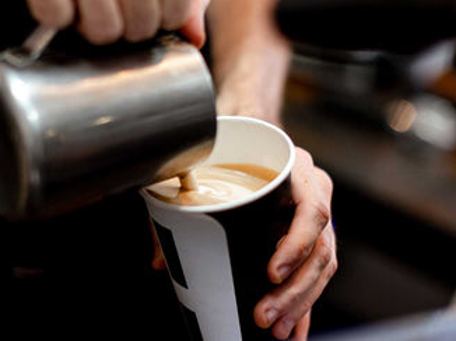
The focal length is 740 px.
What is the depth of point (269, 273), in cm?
39.6
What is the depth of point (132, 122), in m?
0.331
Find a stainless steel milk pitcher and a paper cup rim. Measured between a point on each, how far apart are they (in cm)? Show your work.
Stainless steel milk pitcher: pixel (81, 123), depth ≈ 31.7 cm
Paper cup rim: pixel (248, 197), depth ≈ 35.5 cm
Offset across the image ≈ 8.4 cm
Depth offset = 35.5 - 31.7 = 3.8 cm
Total distance = sqrt(offset across the image^2 + depth offset^2) = sqrt(8.4^2 + 3.8^2) = 9.2 cm
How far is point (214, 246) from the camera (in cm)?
37.1
